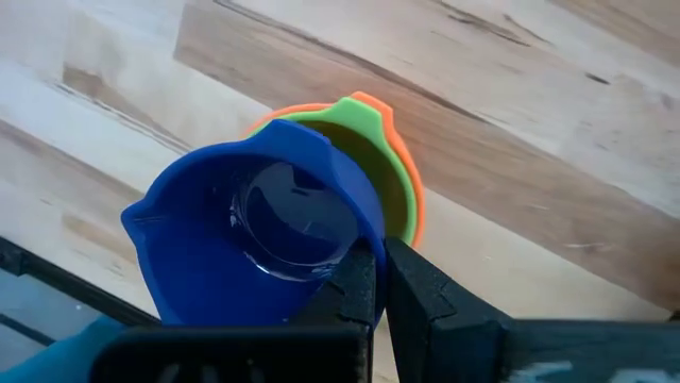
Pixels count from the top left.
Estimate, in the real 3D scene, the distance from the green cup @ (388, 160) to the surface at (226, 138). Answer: 111 millimeters
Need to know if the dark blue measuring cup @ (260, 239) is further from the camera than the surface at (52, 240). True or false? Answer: false
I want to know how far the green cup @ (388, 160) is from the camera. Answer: 129 millimeters
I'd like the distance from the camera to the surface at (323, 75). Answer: 177 millimeters
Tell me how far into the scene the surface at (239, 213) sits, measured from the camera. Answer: 137 millimeters
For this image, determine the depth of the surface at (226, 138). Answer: 198 millimeters
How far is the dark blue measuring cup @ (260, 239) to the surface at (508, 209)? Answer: 128 millimeters
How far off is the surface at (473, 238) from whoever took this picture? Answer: 192 millimeters
